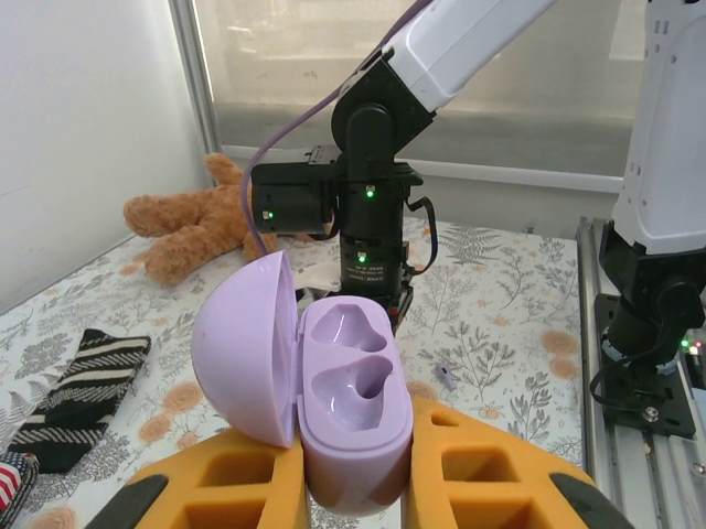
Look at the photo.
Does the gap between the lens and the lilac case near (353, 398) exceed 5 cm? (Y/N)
Y
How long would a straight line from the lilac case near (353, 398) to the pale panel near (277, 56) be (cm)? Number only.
88.0
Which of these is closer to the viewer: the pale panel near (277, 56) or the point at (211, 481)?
point at (211, 481)
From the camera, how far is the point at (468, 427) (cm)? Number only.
7.8
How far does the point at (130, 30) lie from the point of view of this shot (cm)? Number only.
74.5
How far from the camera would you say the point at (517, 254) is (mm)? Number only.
648
